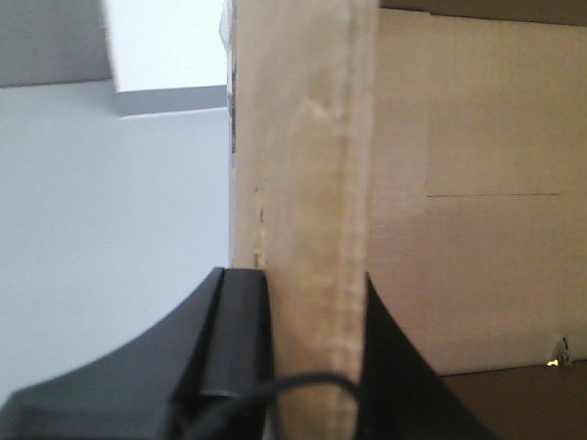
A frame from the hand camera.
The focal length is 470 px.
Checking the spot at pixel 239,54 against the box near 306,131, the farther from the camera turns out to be the spot at pixel 239,54.
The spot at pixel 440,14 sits 0.329 m from the camera.
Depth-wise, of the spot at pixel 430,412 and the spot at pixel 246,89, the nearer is the spot at pixel 430,412.
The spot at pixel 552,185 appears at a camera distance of 0.371 m.
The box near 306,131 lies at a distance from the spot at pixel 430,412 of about 0.045 m.
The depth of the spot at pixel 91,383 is 0.063 m.
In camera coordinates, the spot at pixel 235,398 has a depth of 0.071 m.
